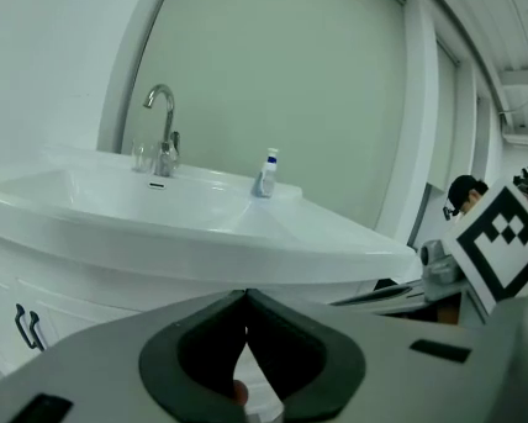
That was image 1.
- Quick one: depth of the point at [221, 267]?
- around 17.0 centimeters
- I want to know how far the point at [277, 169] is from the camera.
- around 86.1 centimeters
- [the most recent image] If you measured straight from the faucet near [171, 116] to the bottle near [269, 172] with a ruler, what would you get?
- around 34.7 centimeters
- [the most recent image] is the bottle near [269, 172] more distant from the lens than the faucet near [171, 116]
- yes
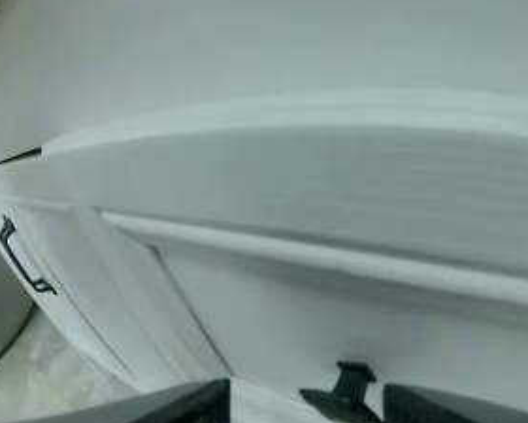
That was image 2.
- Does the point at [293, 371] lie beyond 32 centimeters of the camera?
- no
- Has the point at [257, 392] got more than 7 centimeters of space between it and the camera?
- yes
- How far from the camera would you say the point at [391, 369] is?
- around 9.1 centimeters
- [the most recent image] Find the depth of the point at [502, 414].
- around 4.5 centimeters
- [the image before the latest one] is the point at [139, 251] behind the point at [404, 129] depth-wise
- no
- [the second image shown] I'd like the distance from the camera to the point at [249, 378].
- around 16.2 centimeters
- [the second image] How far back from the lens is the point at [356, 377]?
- around 9.5 centimeters
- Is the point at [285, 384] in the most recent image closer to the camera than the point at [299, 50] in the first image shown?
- yes
